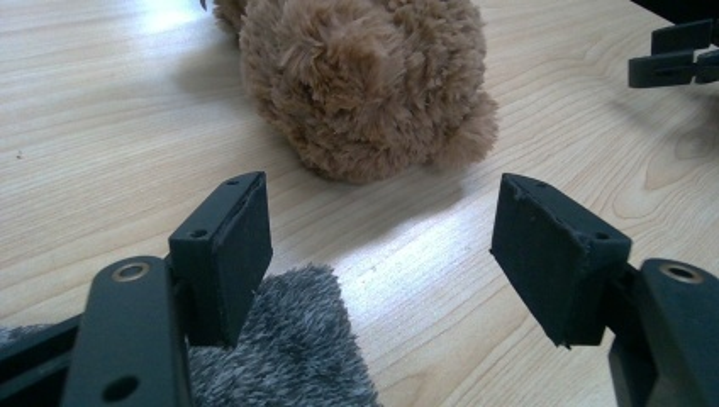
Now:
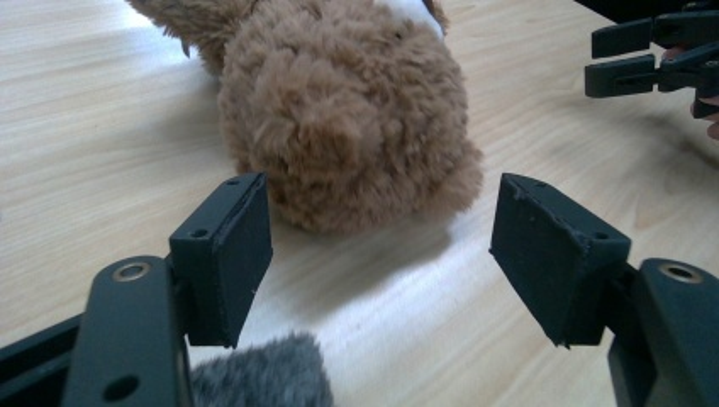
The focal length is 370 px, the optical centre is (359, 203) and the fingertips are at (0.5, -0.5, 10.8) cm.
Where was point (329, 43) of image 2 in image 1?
out of view
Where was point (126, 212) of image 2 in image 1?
[144, 155]
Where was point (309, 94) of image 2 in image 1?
[337, 17]
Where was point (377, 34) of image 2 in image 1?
out of view
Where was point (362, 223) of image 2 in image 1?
[379, 163]
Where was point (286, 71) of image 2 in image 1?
out of view
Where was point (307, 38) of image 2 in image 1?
out of view
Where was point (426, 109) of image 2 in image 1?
[449, 43]
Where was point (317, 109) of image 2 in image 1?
[346, 29]
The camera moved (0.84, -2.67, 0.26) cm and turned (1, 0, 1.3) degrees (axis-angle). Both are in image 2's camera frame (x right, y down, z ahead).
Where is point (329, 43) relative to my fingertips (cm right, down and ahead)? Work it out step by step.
In image 1: out of view, so can't triangulate
Depth ~ 15.0 cm
Right of the camera = (x - centre x) * depth / focal length = (329 - 359) * 15.0 / 370 = -1.2 cm
Down from the camera = (y - centre y) * depth / focal length = (43 - 203) * 15.0 / 370 = -6.5 cm
From the fingertips = (right, down, depth) - fingertips = (-1.2, -6.5, 15.0) - (0.5, -0.5, 10.8) = (-1.7, -6.0, 4.2) cm
Would the fingertips close on that exact spot? no
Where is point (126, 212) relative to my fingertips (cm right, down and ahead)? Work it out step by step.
In image 1: (144, 155)
Lens distortion: small
Corrected for the turn = (144, 155) rotated by (-1, 0, -1.3) degrees = (143, 166)
Disparity in y = 166 - 212 = -46 px
Pixels from centre = 166 - 203 = -37 px
Depth = (focal length * move down - pixels from centre * move ahead) / disparity = (370 * (-2.67) - (-37) * 0.26) / (-46) = (-987.9 - (-9.62)) / (-46) = -978.28 / (-46) = 21.3 cm
Right of the camera ~ -13.6 cm
Down from the camera ~ 0.5 cm
From the fingertips = (right, down, depth) - fingertips = (-13.6, 0.5, 21.3) - (0.5, -0.5, 10.8) = (-14.1, 1.0, 10.5) cm
Would the fingertips close on that exact spot? no
